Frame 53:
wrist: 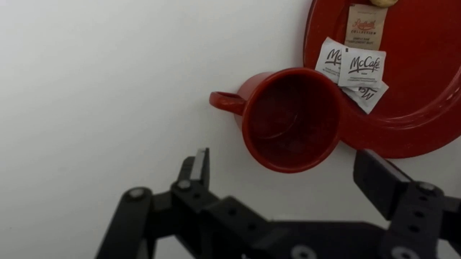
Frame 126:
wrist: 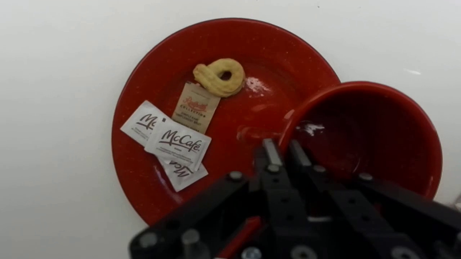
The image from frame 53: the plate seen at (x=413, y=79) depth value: 31.1 cm
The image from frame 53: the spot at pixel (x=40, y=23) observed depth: 24.8 cm
